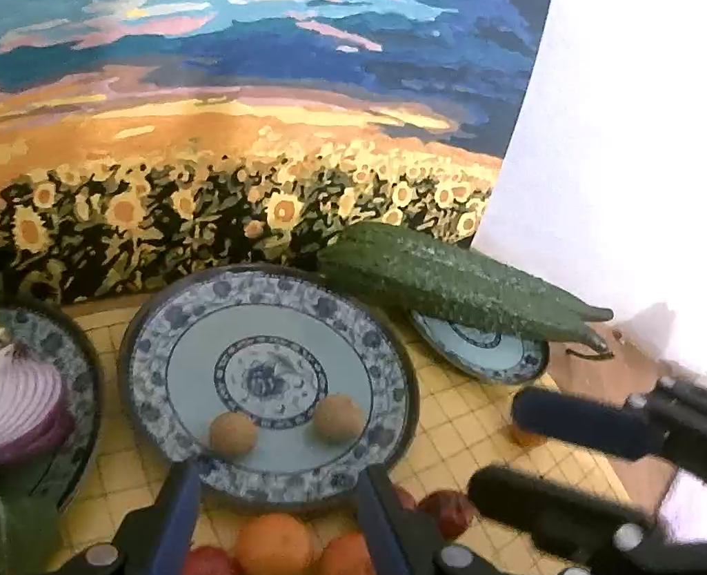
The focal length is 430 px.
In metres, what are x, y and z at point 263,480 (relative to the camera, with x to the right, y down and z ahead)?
(-0.042, 0.093, 0.186)

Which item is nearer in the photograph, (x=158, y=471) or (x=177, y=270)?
(x=158, y=471)

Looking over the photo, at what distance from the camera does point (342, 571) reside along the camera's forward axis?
14.8cm

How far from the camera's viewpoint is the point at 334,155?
11.44 inches

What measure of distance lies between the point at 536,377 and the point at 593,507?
0.239 metres

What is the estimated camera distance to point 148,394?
0.199 metres

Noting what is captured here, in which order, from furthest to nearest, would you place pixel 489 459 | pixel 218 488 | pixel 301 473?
pixel 489 459, pixel 301 473, pixel 218 488

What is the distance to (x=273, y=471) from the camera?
0.195 metres

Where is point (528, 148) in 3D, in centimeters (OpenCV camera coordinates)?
(17.9, -14.5, 38.8)

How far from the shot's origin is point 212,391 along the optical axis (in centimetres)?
22.0

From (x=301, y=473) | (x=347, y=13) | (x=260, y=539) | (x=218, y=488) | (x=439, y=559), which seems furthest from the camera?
(x=347, y=13)

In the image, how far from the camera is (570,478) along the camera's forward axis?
0.263 m

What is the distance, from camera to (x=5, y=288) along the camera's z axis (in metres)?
0.206

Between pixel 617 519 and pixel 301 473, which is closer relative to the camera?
pixel 617 519

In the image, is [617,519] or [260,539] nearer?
[617,519]

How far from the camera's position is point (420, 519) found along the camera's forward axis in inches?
3.36

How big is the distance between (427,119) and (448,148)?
37 mm

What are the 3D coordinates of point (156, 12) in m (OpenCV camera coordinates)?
(-0.093, -0.154, 0.174)

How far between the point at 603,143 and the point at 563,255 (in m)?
0.137

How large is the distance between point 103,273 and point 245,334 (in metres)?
0.106

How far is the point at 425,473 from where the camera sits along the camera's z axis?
0.230 m

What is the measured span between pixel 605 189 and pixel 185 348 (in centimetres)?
42.6

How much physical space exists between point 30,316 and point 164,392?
4.09 inches
